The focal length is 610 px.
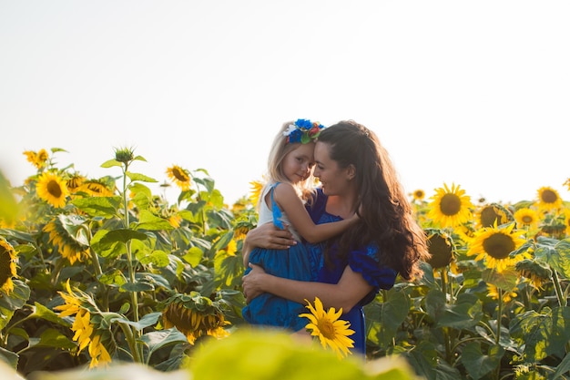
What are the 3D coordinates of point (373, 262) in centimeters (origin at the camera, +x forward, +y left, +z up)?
(201, -29, -24)

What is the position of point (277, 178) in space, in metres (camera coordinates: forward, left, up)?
(2.48, 0.03, 0.05)

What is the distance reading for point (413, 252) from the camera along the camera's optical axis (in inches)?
84.3

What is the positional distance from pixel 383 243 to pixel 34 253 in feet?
4.49

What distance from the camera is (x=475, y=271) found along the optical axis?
2.72 m

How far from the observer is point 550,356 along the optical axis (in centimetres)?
242

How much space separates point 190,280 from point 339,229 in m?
0.76

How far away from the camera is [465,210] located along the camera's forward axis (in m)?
2.94

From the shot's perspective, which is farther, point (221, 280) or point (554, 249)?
point (221, 280)

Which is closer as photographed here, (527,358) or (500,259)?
(527,358)

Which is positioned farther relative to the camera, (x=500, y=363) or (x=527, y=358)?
(x=500, y=363)

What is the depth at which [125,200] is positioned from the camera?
193 centimetres

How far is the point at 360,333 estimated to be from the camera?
2111mm

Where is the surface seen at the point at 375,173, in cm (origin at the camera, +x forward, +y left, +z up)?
(224, -33, 6)

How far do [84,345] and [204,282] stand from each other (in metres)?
1.29

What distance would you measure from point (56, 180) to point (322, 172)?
52.5 inches

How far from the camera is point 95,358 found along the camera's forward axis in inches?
53.1

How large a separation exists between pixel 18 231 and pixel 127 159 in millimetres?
844

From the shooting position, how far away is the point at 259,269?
7.03 ft

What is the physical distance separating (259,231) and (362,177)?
1.40 ft

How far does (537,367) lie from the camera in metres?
2.21
